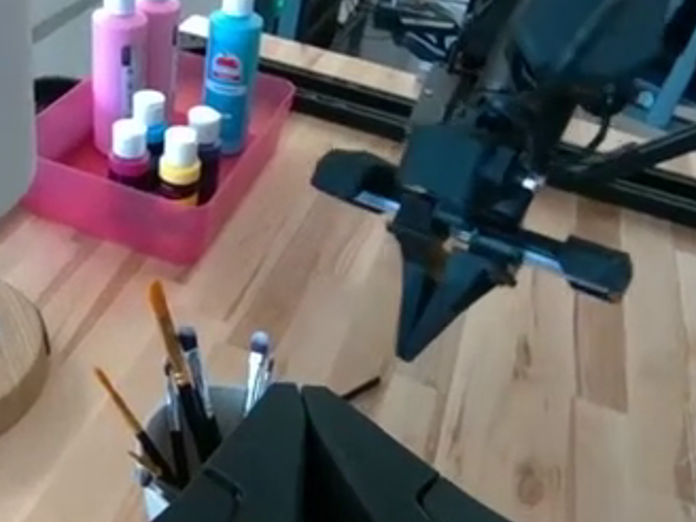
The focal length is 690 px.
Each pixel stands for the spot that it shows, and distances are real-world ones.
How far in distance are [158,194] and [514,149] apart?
1.054 ft

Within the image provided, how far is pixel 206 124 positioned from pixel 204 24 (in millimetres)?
406

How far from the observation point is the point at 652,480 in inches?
20.17

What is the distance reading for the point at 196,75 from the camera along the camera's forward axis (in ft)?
2.403

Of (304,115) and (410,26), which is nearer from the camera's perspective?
(304,115)

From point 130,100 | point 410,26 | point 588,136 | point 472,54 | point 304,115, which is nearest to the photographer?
point 130,100

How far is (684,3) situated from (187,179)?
1871 millimetres

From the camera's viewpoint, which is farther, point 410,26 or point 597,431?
point 410,26

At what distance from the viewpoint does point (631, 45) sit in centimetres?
33.6

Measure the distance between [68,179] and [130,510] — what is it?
0.917 feet

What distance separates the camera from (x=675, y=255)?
745mm

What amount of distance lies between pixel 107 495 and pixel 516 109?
0.326 meters

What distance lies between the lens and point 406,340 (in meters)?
0.416

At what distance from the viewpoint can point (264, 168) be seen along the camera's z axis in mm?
712

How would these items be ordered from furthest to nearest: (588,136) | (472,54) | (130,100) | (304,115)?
(588,136)
(304,115)
(472,54)
(130,100)

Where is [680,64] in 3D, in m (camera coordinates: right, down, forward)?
(0.867, -0.517, 2.026)

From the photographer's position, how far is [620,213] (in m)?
0.790

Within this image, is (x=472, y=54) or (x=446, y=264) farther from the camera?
(x=472, y=54)

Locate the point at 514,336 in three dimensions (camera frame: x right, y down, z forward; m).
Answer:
(0.135, 0.064, 0.598)

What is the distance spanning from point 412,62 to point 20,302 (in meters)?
2.468

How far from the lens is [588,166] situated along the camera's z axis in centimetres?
79.5

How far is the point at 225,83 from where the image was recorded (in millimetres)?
659

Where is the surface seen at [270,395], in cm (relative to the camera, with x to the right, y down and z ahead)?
(-1.1, 1.9, 9.8)
